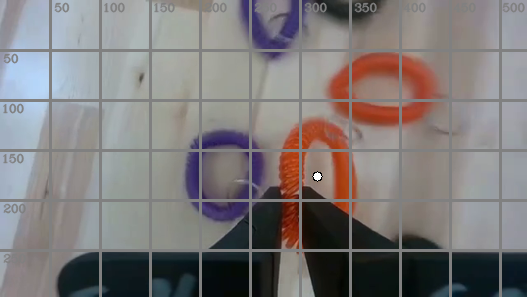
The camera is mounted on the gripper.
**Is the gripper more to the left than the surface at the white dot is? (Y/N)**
Y.

